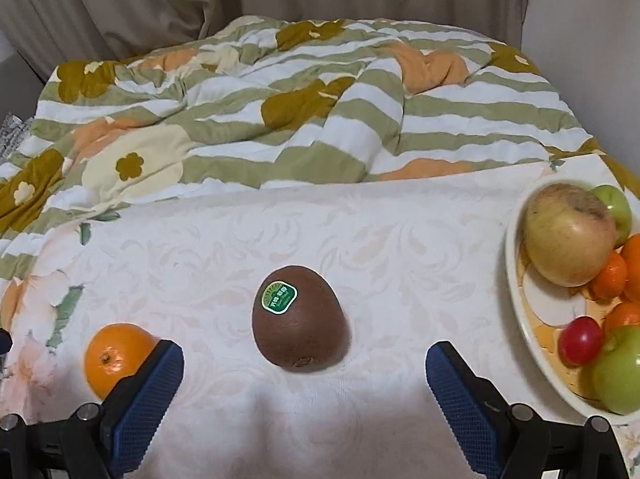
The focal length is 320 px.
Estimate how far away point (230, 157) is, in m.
0.569
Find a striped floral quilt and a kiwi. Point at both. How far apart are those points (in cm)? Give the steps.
Striped floral quilt: pixel (301, 113), depth ≈ 57.0 cm
Kiwi: pixel (299, 318), depth ≈ 16.5 cm
Difference across the image ≈ 31.5 cm
Depth difference = 57.0 - 16.5 = 40.5 cm
Straight-line distance = sqrt(difference across the image^2 + depth difference^2) = sqrt(31.5^2 + 40.5^2) = 51.3 cm
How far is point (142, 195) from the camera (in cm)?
56.6
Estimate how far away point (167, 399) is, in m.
0.094
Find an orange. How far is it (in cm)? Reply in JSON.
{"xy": [118, 357], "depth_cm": 16.1}
